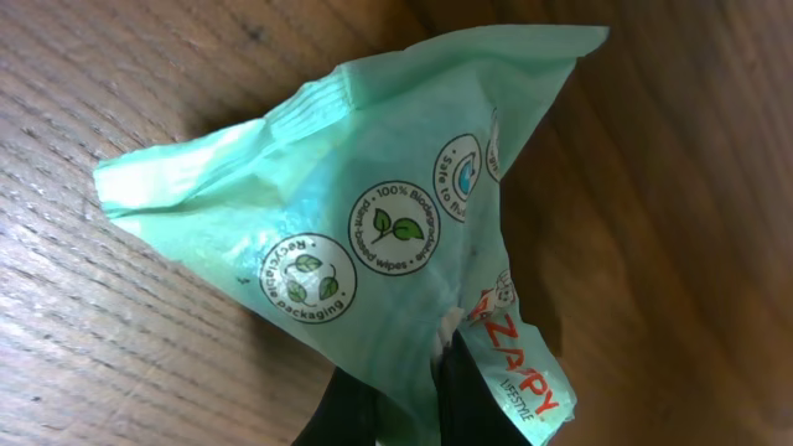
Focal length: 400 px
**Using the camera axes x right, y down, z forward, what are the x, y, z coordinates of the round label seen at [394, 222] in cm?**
(0.0, 0.0, 7.3)

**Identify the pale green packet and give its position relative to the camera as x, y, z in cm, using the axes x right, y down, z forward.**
(-1.2, -0.3, 7.2)

